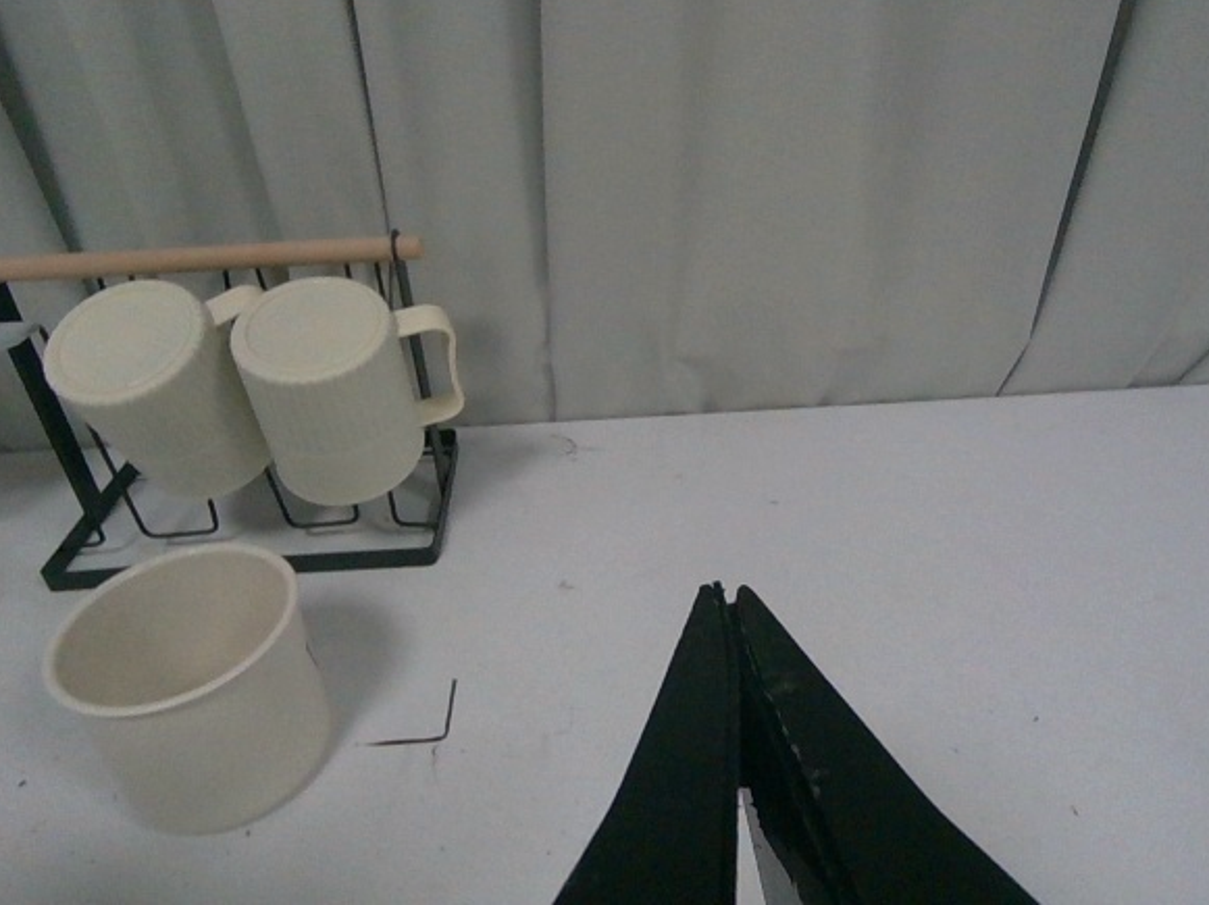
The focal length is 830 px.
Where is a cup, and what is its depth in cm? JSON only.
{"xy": [317, 348], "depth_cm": 39.1}
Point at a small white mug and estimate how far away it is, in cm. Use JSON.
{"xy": [136, 358], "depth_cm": 38.6}
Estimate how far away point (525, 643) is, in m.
0.439
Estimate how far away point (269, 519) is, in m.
0.525
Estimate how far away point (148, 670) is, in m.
0.365
